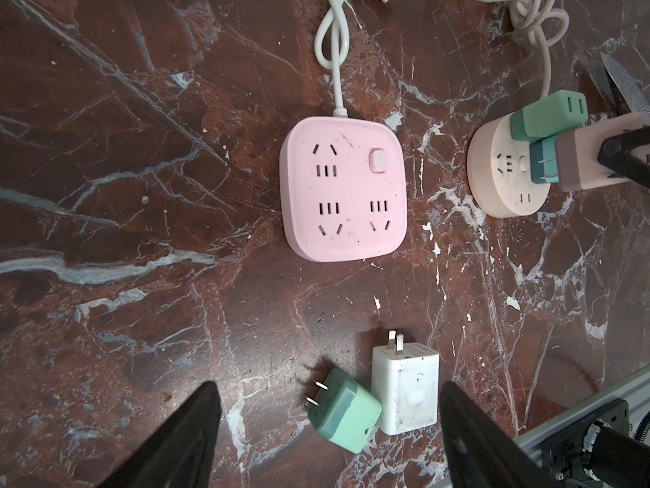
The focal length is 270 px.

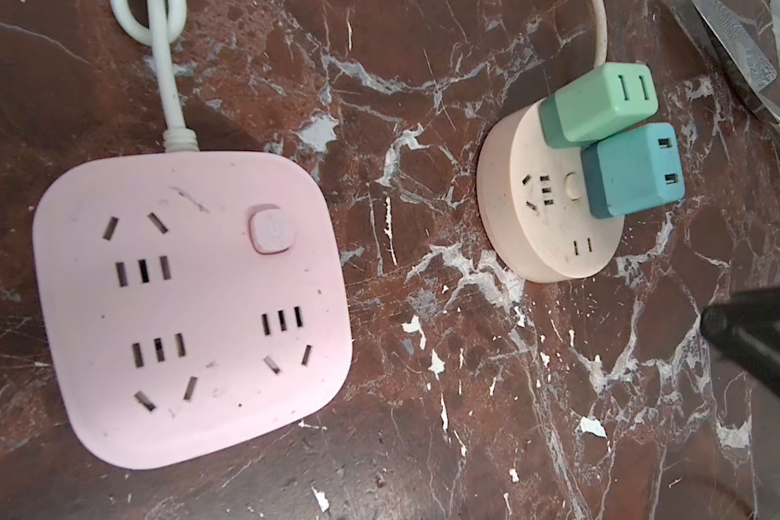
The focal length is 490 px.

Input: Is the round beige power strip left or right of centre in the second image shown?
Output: Right.
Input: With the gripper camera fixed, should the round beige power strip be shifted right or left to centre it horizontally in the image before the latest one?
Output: Left.
